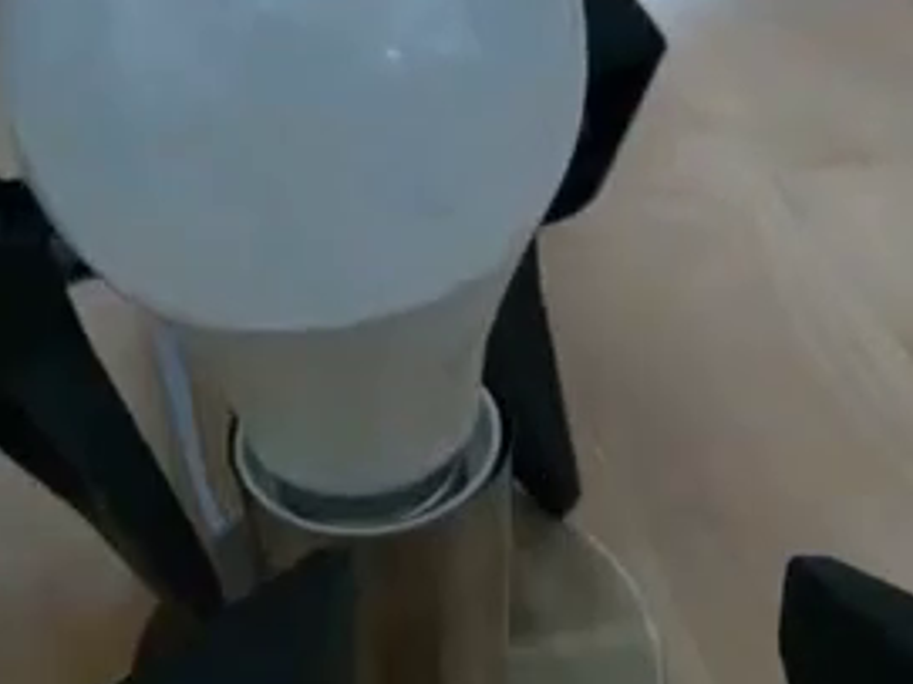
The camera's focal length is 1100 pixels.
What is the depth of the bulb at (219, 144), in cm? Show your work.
True span: about 5.3 cm
Opposite edges: (18, 144), (571, 144)
Apparent span = 571 - 18 = 553 px
Depth = focal length * true span / apparent span = 1100 * 5.3 / 553 = 10.5 cm
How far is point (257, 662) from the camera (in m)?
0.079
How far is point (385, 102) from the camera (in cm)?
9.9
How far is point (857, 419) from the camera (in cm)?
26.5
